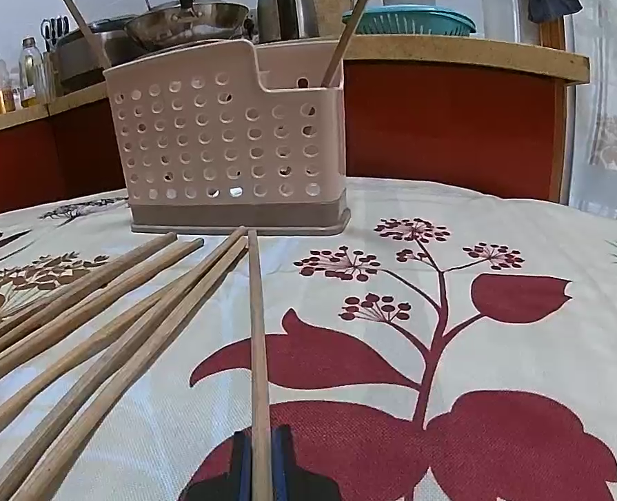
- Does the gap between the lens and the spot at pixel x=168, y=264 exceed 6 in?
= yes
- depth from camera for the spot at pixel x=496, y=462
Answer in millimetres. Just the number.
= 113
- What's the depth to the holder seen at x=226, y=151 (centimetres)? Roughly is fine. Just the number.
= 30
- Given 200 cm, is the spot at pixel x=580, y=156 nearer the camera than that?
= yes
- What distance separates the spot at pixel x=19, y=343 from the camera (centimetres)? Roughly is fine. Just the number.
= 18
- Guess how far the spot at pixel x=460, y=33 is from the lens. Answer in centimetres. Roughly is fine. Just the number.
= 83
